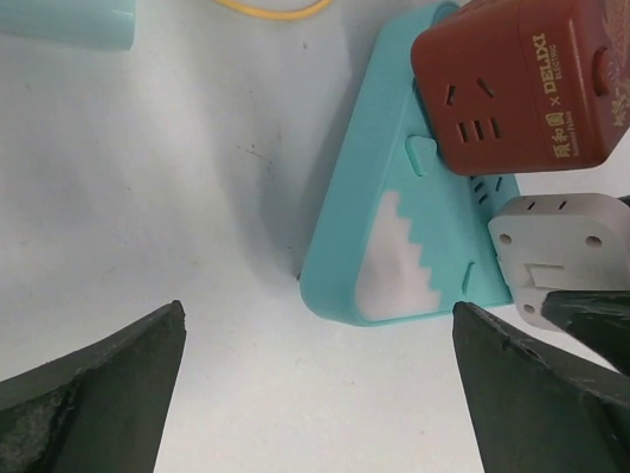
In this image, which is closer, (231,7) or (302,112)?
(231,7)

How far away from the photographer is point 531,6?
0.451ft

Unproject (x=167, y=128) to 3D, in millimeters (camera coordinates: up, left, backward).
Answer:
(41, 56, -177)

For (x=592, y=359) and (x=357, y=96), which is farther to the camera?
(x=592, y=359)

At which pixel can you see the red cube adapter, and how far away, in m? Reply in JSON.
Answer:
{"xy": [532, 64], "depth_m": 0.142}

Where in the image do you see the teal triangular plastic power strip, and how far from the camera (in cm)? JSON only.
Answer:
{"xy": [366, 181], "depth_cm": 17.3}

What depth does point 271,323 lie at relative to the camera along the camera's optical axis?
20.9 cm

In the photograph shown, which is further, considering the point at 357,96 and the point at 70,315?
the point at 357,96

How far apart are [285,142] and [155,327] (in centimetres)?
10.4

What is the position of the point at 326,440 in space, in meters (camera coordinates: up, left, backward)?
(-0.105, -0.006, -0.233)

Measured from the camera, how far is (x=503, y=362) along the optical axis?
0.10 metres

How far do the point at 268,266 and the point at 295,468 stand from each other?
107 millimetres

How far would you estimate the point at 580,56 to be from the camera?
13.3cm

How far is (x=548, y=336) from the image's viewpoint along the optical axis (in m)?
0.30

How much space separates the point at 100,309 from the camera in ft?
0.57

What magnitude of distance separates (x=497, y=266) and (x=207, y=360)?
0.458 feet

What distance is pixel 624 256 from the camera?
16.4 cm

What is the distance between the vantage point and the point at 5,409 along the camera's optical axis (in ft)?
0.22

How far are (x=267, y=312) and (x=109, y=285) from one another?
0.218 ft
